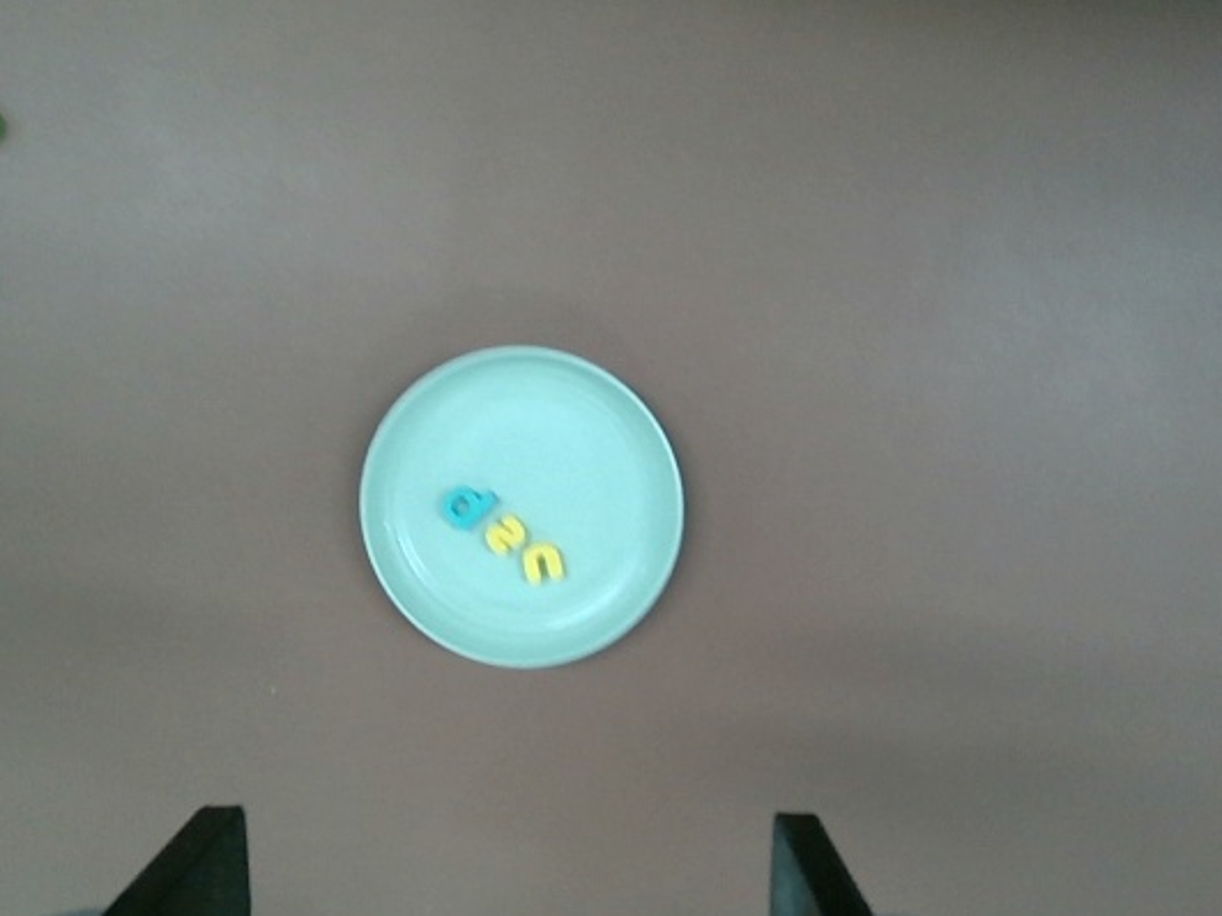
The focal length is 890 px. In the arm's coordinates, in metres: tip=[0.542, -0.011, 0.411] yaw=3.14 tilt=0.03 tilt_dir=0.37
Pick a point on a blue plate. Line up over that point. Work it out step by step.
Blue plate: at (521, 491)
Spot straight below the gripper: (570, 520)
Error right in the picture ≈ -0.031 m
Error up in the picture ≈ 0.019 m
Picture right, in the arm's axes = (cos(yaw), sin(yaw)) = (cos(3.14), sin(3.14)) = (-1.000, 0.002)
Picture up, in the arm's axes = (-sin(yaw), cos(yaw)) = (-0.002, -1.000)
Move = error right × picture right + error up × picture up = -0.031 × (-1.000, 0.002) + 0.019 × (-0.002, -1.000) = (0.031, -0.019) m
Target = tip + move = (0.542, -0.011) + (0.031, -0.019) = (0.573, -0.030) m
Length of the move = √(0.031² + (-0.019)²) = 0.036 m
Already lined up (within 0.02 m)? 0.036 ≥ 0.02, so no
